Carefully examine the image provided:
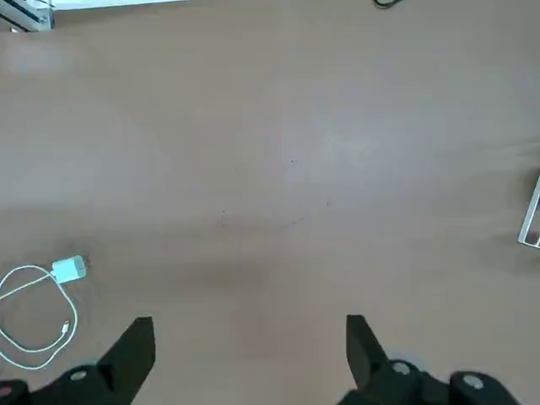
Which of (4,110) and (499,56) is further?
(4,110)

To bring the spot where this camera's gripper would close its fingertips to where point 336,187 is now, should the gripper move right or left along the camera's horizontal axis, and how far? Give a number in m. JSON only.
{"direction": "right", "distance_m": 0.127}

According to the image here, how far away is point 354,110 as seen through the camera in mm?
584

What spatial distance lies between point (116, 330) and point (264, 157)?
0.44 m

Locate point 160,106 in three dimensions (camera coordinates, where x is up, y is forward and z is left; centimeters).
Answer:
(17.9, 60.0, 20.3)

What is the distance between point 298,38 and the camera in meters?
0.58

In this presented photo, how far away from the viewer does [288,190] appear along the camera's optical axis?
0.60 meters

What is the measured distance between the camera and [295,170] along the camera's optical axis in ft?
1.95

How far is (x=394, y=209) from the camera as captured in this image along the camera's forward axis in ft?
1.94

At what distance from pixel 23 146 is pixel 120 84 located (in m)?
0.22

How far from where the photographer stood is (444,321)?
59.9 cm

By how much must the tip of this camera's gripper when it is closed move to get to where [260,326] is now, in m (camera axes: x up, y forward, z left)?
(-0.178, 0.461, 0.012)

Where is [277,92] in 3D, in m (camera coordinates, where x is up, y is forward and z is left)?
(0.201, 0.588, -0.011)

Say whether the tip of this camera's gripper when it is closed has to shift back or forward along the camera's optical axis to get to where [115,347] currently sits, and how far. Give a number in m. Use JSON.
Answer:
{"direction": "back", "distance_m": 0.041}

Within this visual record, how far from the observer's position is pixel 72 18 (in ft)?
1.96

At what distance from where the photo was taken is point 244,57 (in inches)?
23.12

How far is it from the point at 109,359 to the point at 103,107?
60.7cm

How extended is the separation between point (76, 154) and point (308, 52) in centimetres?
47.0

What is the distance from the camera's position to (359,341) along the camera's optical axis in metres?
0.12

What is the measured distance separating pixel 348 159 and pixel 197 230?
307mm

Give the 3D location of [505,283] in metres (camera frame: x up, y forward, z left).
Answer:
(-0.146, 0.589, -0.427)

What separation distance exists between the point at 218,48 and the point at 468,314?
668 millimetres

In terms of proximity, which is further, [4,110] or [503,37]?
[4,110]

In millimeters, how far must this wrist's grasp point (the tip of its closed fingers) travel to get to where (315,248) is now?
457
